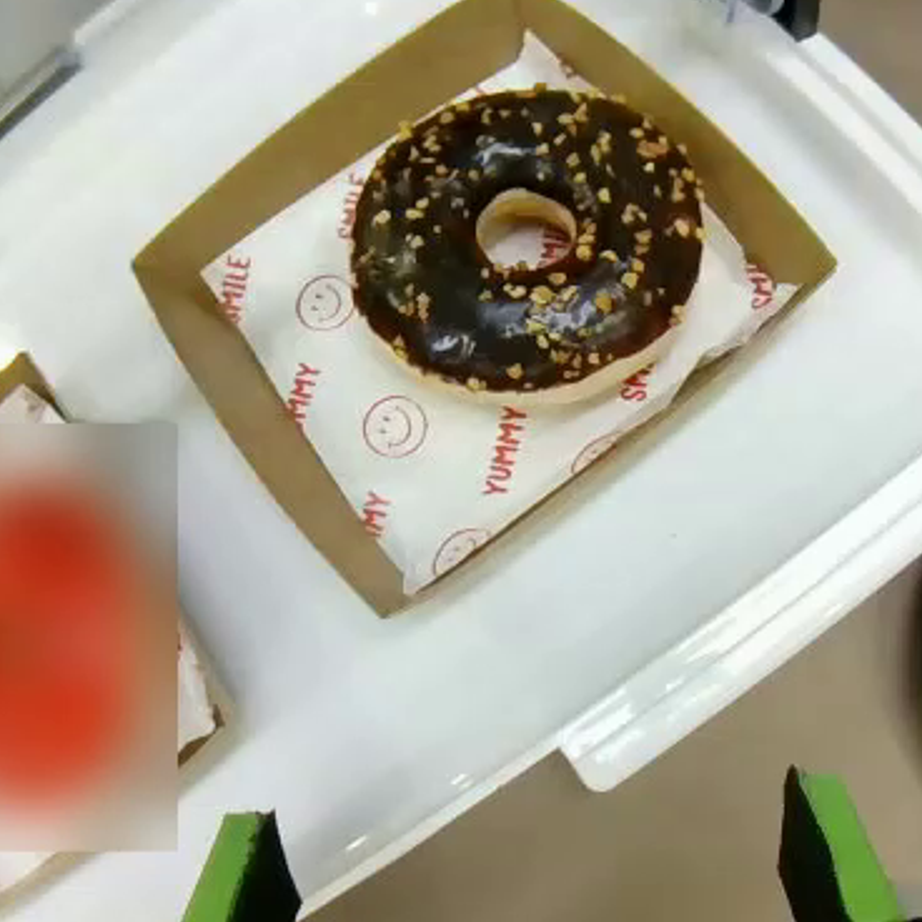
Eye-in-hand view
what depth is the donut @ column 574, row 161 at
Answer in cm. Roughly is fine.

22 centimetres

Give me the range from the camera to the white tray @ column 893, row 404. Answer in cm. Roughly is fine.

22 centimetres

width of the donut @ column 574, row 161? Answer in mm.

88 millimetres

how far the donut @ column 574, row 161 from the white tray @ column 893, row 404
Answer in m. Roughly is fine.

0.10 metres

